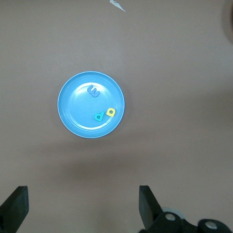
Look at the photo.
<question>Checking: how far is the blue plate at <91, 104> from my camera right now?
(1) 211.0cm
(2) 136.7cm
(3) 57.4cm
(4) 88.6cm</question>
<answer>(3) 57.4cm</answer>
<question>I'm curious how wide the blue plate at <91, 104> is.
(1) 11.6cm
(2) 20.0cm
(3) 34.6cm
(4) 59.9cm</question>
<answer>(2) 20.0cm</answer>
